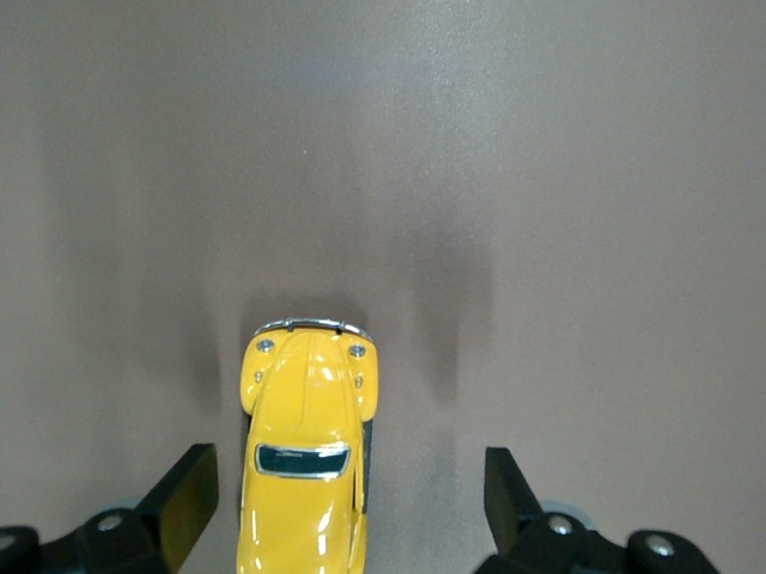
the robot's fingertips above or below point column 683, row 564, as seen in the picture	Above
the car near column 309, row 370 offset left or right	Left by 0.014 m
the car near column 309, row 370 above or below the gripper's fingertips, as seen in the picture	Above
